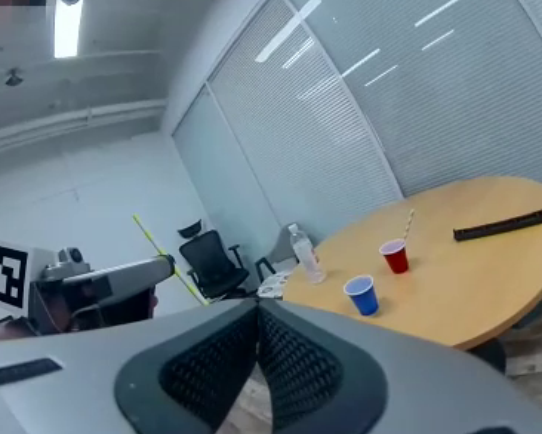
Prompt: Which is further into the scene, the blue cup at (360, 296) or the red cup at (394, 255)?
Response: The red cup is more distant.

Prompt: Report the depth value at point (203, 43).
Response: 173.9 cm or so.

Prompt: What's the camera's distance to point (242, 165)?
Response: The camera is 210.4 cm from point (242, 165).

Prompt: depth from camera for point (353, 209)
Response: I'd estimate 156.1 cm.

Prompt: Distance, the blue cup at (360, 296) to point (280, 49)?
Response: About 163.1 cm apart.

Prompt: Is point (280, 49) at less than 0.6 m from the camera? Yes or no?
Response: no

